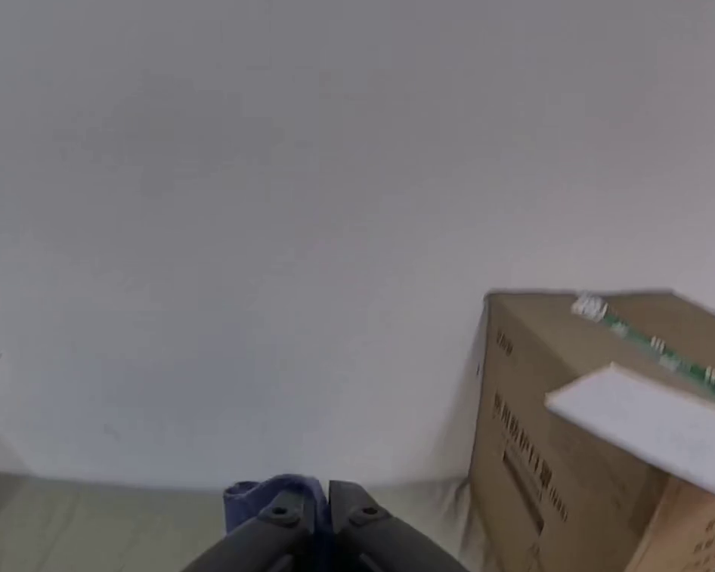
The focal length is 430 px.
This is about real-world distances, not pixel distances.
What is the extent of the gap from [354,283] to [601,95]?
0.710 metres

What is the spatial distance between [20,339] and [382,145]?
0.995 metres

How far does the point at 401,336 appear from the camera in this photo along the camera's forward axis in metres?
0.940

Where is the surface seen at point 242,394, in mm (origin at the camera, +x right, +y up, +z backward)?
(-263, -251, -943)

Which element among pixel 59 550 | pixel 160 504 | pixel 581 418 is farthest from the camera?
pixel 160 504

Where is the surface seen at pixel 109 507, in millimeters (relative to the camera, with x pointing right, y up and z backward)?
(-629, -565, -875)

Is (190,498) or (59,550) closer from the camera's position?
(59,550)

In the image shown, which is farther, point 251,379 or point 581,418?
point 251,379

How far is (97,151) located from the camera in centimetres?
77.6

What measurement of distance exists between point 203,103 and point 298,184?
0.257m

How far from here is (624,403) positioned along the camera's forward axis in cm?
45.8

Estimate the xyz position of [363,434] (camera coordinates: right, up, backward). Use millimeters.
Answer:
(19, -357, -997)

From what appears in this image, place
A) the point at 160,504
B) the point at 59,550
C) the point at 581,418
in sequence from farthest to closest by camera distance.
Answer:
the point at 160,504 > the point at 59,550 > the point at 581,418

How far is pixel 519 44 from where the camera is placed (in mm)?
784

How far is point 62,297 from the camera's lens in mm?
847

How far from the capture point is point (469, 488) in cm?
100.8

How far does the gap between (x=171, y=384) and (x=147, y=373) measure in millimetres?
64

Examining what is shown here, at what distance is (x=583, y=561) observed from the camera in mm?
481

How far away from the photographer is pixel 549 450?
2.097 feet

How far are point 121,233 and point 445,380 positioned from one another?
80.4 cm

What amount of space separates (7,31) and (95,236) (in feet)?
1.906

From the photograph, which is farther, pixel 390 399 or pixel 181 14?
pixel 390 399

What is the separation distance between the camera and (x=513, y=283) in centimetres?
92.8
